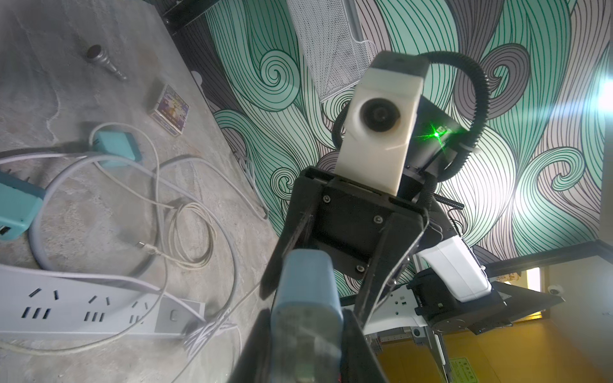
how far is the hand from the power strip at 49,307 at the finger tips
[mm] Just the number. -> 250
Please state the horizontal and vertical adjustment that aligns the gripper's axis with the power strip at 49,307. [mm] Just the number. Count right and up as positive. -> -226, -82
